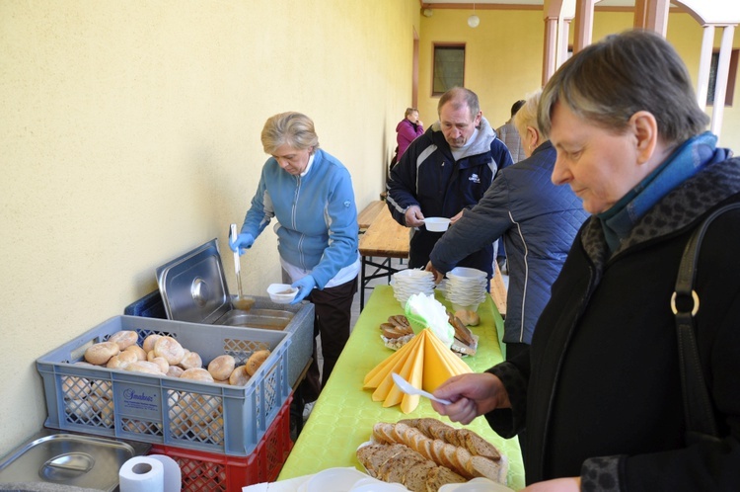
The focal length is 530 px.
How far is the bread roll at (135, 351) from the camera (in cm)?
168.8
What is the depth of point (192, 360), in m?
1.79
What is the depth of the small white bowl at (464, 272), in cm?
231.3
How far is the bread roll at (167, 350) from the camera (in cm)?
173.9
